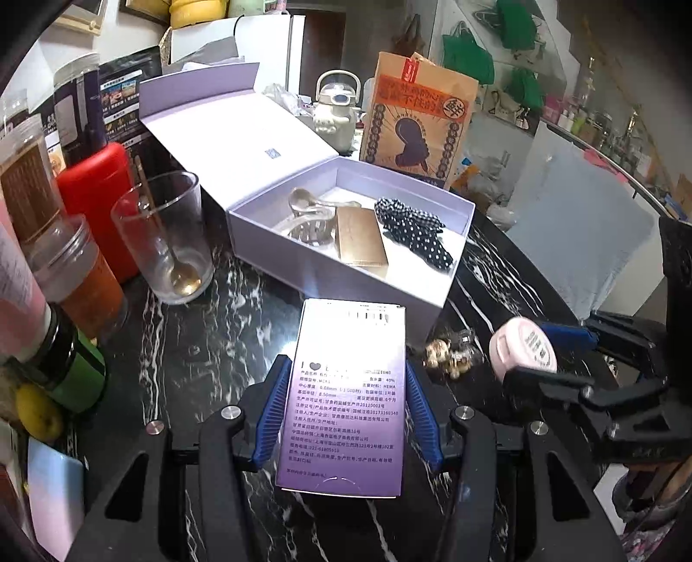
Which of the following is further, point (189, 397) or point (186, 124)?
point (186, 124)

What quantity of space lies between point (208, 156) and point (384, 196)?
0.255m

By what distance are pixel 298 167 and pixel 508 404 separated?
1.178 feet

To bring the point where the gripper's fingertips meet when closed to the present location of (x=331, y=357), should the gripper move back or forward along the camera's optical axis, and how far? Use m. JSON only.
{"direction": "back", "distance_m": 0.018}

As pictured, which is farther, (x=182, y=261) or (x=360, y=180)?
(x=360, y=180)

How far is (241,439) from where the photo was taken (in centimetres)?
6.9

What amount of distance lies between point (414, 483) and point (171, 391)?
198 mm

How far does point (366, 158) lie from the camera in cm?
37.1

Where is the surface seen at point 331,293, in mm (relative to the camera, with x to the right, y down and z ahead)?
(-12, 1, 236)

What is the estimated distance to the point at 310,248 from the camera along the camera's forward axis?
214mm

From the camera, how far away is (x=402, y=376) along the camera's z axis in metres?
0.109

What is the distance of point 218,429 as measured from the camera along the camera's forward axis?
67 millimetres

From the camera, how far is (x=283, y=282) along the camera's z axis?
0.263 m

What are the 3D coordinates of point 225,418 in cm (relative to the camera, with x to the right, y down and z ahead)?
(-3.9, 4.1, 7.2)

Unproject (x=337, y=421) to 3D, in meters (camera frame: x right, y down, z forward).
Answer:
(-0.003, 0.051, 0.097)

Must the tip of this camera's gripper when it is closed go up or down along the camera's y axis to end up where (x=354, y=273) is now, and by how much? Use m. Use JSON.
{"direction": "up", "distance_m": 0.050}

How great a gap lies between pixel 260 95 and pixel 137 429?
1.616ft

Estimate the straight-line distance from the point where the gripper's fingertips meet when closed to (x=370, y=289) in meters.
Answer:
0.088

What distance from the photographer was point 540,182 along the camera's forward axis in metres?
1.228

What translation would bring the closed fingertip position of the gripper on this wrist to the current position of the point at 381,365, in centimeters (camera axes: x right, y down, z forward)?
(1.6, -0.3, -1.9)

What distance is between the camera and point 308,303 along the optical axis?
12.8 centimetres

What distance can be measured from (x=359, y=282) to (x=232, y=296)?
0.128m

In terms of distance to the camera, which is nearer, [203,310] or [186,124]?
[203,310]

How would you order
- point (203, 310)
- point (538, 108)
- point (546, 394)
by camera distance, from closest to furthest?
point (546, 394), point (203, 310), point (538, 108)

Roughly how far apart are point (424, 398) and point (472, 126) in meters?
2.449

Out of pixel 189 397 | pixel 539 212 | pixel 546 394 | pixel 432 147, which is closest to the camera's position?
pixel 546 394

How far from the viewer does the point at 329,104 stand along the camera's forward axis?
45.3 centimetres
